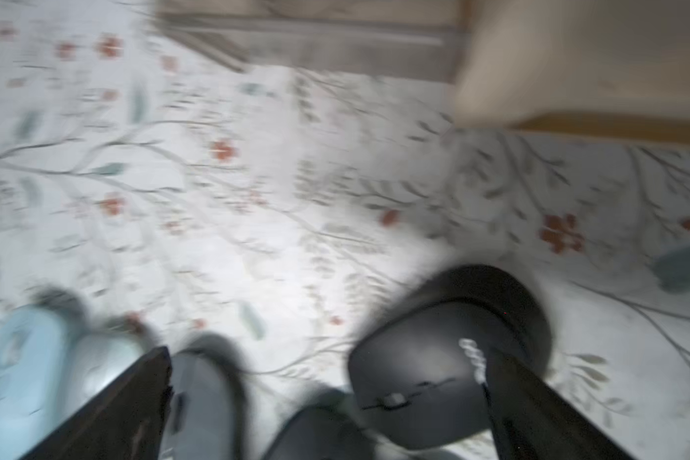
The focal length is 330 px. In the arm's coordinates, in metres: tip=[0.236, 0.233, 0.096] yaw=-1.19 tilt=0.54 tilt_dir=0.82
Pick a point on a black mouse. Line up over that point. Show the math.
Black mouse: at (419, 361)
Going straight down, the gripper lands at: (372, 287)
Offset right in the image ≈ 0.024 m
Offset up in the image ≈ -0.024 m
Image right, in the arm's axes = (cos(yaw), sin(yaw)) = (cos(-1.19), sin(-1.19)) = (0.372, -0.928)
Image up, in the arm's axes = (-sin(yaw), cos(yaw)) = (0.928, 0.372)
Move = offset right · image right + offset up · image up = 0.024 · (0.372, -0.928) + (-0.024) · (0.928, 0.372) = (-0.013, -0.031) m
New position = tip + move = (0.236, 0.233) + (-0.013, -0.031) = (0.223, 0.202) m
Distance to move = √((-0.013)² + (-0.031)²) = 0.034 m
Already lined up (within 0.02 m)? 0.034 ≥ 0.02, so no
